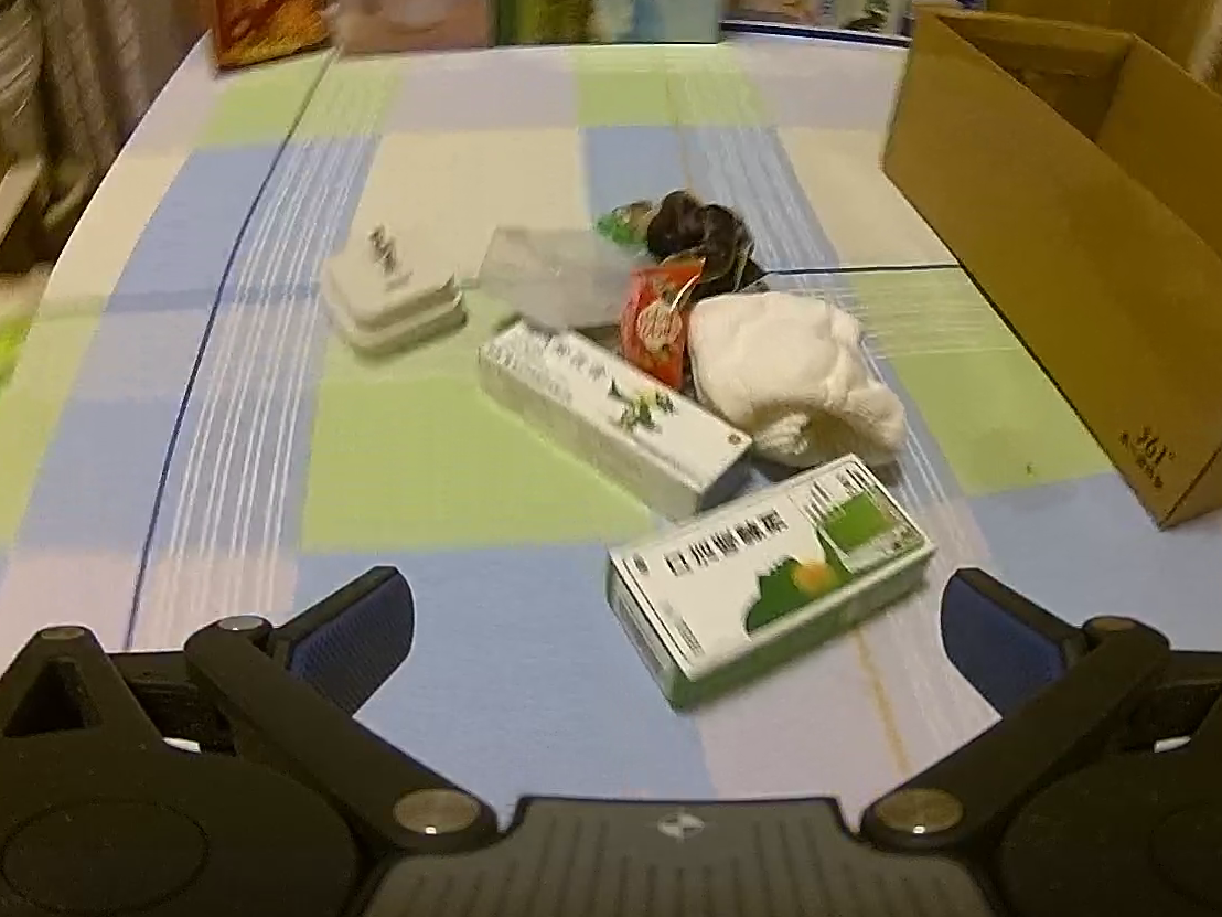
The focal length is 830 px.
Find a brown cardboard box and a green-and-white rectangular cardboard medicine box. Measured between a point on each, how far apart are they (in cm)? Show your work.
Brown cardboard box: pixel (1211, 306), depth ≈ 31.5 cm
Green-and-white rectangular cardboard medicine box: pixel (740, 589), depth ≈ 28.8 cm
Offset in the image plane ≈ 24.3 cm
Depth offset = 31.5 - 28.8 = 2.7 cm
Straight-line distance = sqrt(offset in the image plane^2 + depth offset^2) = sqrt(24.3^2 + 2.7^2) = 24.4 cm
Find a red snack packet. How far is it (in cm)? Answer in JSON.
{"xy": [654, 316], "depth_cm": 38.5}
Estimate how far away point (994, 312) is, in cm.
48.3
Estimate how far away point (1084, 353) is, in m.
0.41
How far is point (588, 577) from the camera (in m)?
0.32
